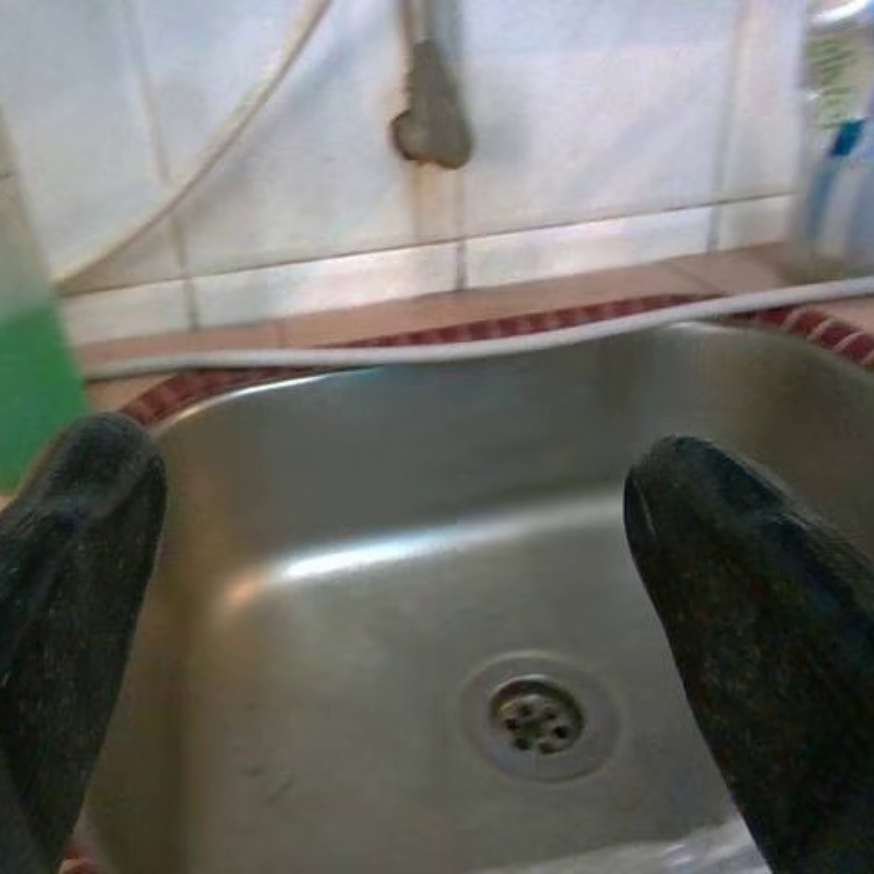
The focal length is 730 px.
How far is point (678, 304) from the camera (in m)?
0.47
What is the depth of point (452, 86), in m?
0.40
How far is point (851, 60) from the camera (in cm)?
39.4
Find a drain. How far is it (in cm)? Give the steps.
Location: (536, 711)
Endpoints: (463, 716), (616, 716)
Apparent size = 616 − 463 = 153 px
True size ≈ 8.3 cm
Distance from the camera = focal length × true size / apparent size = 730 × 8.3 / 153 = 39.6 cm
